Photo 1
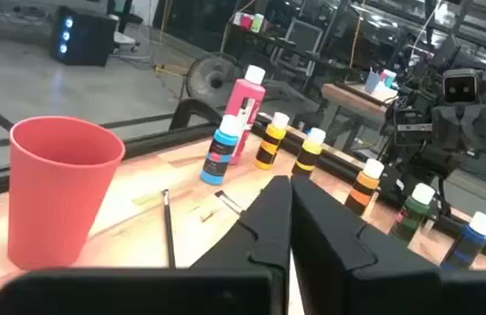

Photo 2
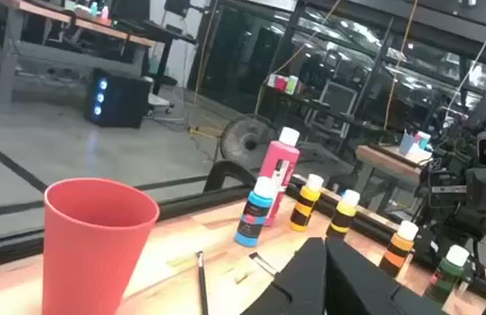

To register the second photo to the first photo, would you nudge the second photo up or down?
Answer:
Up
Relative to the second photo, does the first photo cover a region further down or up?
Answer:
Down
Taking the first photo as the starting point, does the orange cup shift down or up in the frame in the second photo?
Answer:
Down
